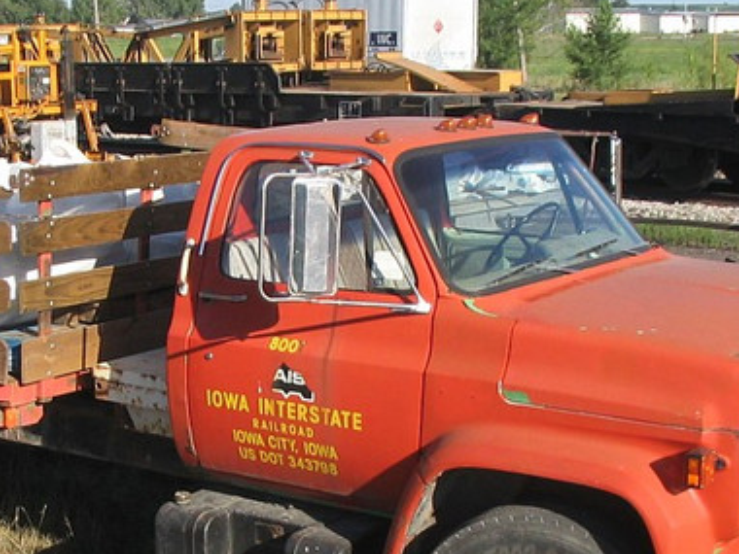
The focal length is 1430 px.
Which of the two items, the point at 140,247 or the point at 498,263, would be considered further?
the point at 140,247

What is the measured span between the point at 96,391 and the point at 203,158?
124 cm

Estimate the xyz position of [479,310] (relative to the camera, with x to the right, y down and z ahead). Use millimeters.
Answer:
(361, 111, 4783)

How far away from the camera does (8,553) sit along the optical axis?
669 cm

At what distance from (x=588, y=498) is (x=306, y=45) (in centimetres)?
2040

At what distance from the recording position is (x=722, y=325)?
466cm

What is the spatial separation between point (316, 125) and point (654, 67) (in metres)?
43.4

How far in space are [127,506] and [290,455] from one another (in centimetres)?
237

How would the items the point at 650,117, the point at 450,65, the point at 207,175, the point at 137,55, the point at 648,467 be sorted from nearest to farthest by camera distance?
the point at 648,467, the point at 207,175, the point at 650,117, the point at 137,55, the point at 450,65

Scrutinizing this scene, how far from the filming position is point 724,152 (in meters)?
19.0

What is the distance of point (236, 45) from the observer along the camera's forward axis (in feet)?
79.7

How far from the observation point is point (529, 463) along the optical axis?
4.50 m

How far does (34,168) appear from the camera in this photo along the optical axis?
18.5ft

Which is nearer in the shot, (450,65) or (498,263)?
(498,263)

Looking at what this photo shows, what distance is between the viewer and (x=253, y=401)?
17.1 ft

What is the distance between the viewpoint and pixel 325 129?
5.62 meters

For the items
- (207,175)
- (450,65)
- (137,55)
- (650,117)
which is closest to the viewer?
(207,175)

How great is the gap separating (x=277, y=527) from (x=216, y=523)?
24 centimetres

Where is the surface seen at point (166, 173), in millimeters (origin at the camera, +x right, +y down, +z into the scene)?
(-891, -452, 6258)

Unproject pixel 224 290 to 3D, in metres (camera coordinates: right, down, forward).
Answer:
(-0.53, 0.05, 5.26)

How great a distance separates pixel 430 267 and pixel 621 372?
78cm

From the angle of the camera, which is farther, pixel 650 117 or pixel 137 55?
pixel 137 55

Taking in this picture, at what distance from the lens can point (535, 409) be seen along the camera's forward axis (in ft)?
15.1
